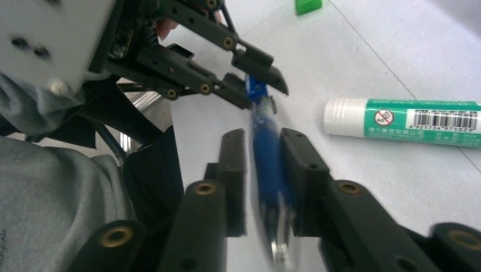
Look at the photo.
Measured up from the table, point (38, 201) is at 3.8 centimetres.
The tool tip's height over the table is 8.4 centimetres.
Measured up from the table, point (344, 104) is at 2.4 centimetres.
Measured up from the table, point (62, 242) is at 1.6 centimetres.
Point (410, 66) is 0.0 centimetres above the table.
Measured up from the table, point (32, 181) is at 4.5 centimetres.
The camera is 18.1 centimetres above the table.
